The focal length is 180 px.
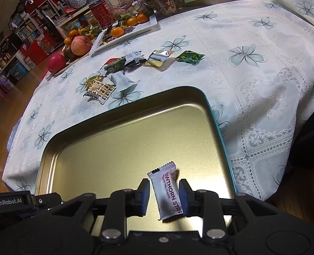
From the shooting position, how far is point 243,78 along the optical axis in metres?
0.256

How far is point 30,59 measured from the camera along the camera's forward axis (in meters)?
2.421

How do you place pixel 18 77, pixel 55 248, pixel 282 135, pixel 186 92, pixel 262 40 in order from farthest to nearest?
pixel 18 77
pixel 262 40
pixel 186 92
pixel 282 135
pixel 55 248

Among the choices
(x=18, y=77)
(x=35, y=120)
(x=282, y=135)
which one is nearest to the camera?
(x=282, y=135)

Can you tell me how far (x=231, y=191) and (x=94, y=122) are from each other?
0.240 m

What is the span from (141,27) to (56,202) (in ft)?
1.911

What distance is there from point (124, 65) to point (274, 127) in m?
0.340

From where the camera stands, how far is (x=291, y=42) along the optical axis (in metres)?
0.257

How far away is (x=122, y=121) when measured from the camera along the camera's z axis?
0.969 feet

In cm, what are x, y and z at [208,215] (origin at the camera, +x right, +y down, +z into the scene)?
(2.1, 3.7, 6.6)

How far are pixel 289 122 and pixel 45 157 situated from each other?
418 millimetres

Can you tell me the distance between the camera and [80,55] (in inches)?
24.55

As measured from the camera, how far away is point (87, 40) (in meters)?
0.578

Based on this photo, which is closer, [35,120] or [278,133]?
[278,133]

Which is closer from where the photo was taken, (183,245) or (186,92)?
(183,245)

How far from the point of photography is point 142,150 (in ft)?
0.829

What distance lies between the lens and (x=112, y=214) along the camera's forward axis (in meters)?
0.067

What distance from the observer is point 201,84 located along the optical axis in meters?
0.286

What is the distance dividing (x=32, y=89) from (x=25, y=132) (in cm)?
194.2

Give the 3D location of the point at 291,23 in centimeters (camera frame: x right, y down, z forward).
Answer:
(35.4, -28.9, 31.1)

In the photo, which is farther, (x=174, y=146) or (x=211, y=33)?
(x=211, y=33)

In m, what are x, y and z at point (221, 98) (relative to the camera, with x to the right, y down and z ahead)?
(0.097, -0.044, 0.253)

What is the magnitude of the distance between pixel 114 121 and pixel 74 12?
2670 mm
